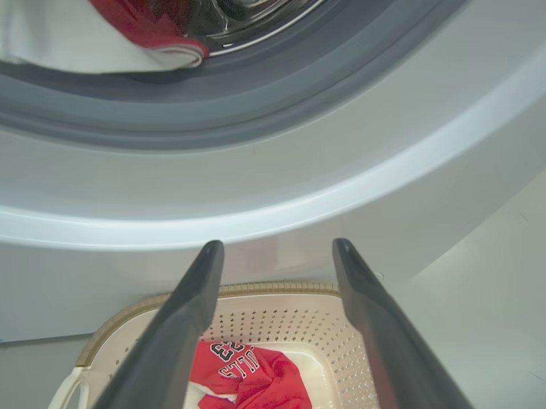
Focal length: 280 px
| pixel <319, 344> depth from viewpoint | 28 cm |
| pixel <396, 31> observed depth | 14 cm |
| pixel <292, 42> depth (from camera) | 14 cm |
| range to pixel <458, 88> | 16 cm |
| pixel <470, 100> distance from viewpoint | 16 cm |
| pixel <384, 95> depth from viewpoint | 16 cm |
| pixel <359, 20> depth | 14 cm |
